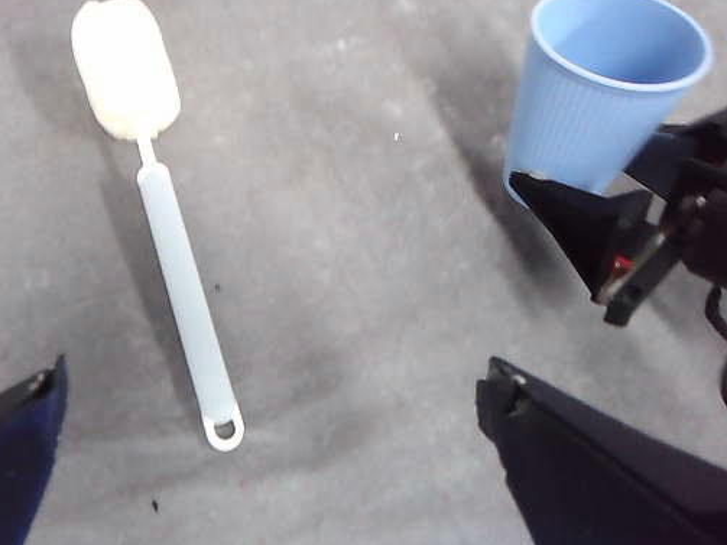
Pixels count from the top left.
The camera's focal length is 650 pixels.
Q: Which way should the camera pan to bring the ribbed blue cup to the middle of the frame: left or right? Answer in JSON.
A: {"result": "right"}
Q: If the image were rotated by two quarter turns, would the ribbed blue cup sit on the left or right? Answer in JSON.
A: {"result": "left"}
